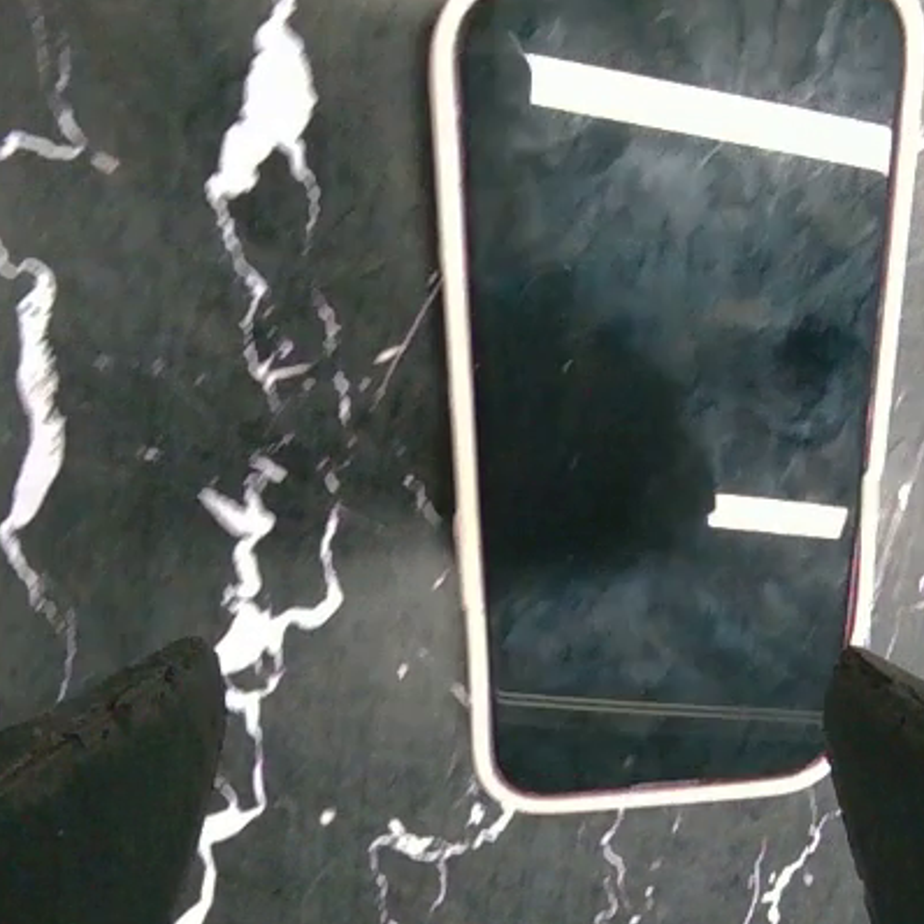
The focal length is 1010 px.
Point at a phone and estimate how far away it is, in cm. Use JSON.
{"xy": [674, 119], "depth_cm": 15.4}
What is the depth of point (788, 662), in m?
0.20
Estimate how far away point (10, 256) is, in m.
0.16
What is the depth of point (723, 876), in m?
0.23
